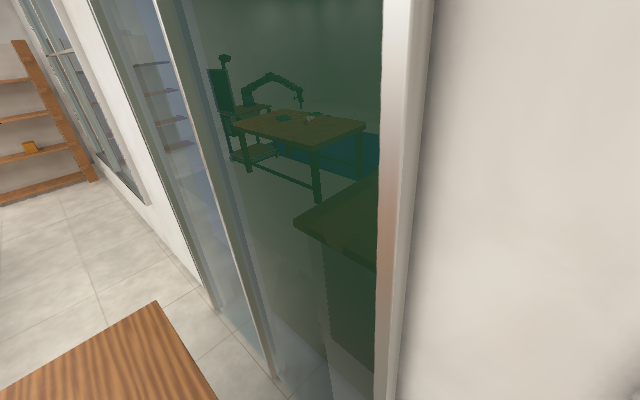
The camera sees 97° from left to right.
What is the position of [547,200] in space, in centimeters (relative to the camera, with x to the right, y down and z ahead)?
(26.7, 0.1, 33.1)

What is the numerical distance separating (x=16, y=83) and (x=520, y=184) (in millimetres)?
5938

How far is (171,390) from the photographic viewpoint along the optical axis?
2.524 feet

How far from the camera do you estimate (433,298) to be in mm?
526

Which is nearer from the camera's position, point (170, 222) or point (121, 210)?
point (170, 222)

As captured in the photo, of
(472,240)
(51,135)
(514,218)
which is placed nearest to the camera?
(514,218)

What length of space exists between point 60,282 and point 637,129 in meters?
3.525

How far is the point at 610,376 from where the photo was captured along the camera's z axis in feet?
1.185

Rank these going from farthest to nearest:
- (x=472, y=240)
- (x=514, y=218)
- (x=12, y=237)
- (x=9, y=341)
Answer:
(x=12, y=237) → (x=9, y=341) → (x=472, y=240) → (x=514, y=218)

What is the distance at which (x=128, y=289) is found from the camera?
2363 mm

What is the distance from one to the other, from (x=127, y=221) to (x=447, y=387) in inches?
146.50

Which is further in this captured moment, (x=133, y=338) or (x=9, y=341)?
(x=9, y=341)

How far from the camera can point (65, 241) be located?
3.065 m

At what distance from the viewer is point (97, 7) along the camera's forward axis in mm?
1159

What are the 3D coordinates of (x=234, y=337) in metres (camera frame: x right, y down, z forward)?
(-0.574, 0.923, 1.896)

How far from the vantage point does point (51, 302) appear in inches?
90.88

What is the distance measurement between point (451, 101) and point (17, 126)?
5903mm

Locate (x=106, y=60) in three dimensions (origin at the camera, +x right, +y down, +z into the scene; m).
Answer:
(-1.152, -0.753, 1.523)

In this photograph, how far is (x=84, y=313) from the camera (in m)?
2.180

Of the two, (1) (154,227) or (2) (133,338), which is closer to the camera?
(2) (133,338)

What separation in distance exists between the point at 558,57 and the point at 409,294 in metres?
0.444

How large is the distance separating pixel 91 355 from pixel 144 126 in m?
1.013

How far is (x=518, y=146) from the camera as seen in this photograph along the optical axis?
329 mm
